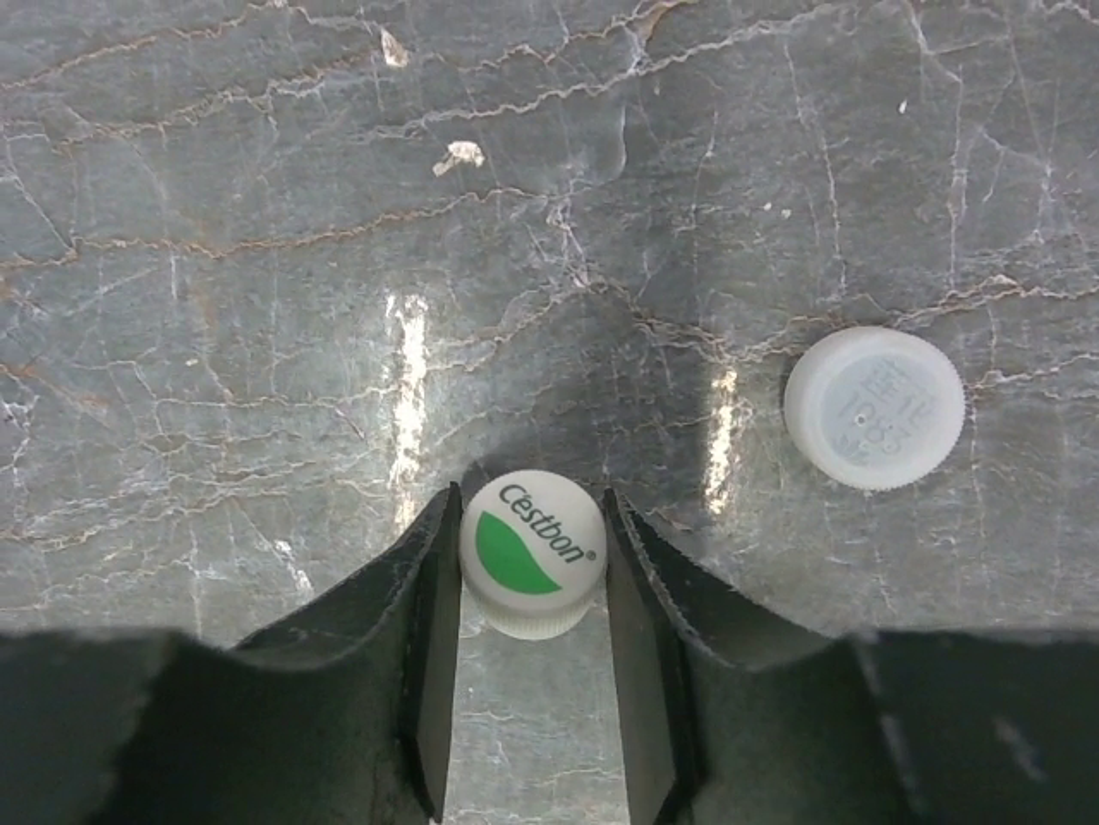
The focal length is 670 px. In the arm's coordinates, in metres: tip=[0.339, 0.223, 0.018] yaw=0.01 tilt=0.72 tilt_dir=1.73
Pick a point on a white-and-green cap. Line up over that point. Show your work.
White-and-green cap: at (533, 549)
Where the gripper would land: (537, 507)
Error right in the image: about 0.001 m
Error up in the image: about -0.003 m
Image right, in the arm's axes = (cos(yaw), sin(yaw)) = (cos(0.01), sin(0.01)) = (1.000, 0.010)
Image up, in the arm's axes = (-sin(yaw), cos(yaw)) = (-0.010, 1.000)
Move = error right * image right + error up * image up = 0.001 * (1.000, 0.010) + (-0.003) * (-0.010, 1.000) = (0.001, -0.003) m
Goal = tip + move = (0.339, 0.223) + (0.001, -0.003) = (0.340, 0.220) m
Distance to move = sqrt(0.001^2 + (-0.003)^2) = 0.003 m
Lined up before moving (within 0.02 m)? 0.003 < 0.02, so yes
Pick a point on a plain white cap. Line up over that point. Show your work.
Plain white cap: at (873, 408)
Where the gripper would land: (537, 507)
Error right in the image: about 0.067 m
Error up in the image: about 0.024 m
Image right, in the arm's axes = (cos(yaw), sin(yaw)) = (cos(0.01), sin(0.01)) = (1.000, 0.010)
Image up, in the arm's axes = (-sin(yaw), cos(yaw)) = (-0.010, 1.000)
Move = error right * image right + error up * image up = 0.067 * (1.000, 0.010) + 0.024 * (-0.010, 1.000) = (0.067, 0.025) m
Goal = tip + move = (0.339, 0.223) + (0.067, 0.025) = (0.406, 0.248) m
Distance to move = sqrt(0.067^2 + 0.025^2) = 0.072 m
Lined up before moving (within 0.02 m)? 0.072 >= 0.02, so no
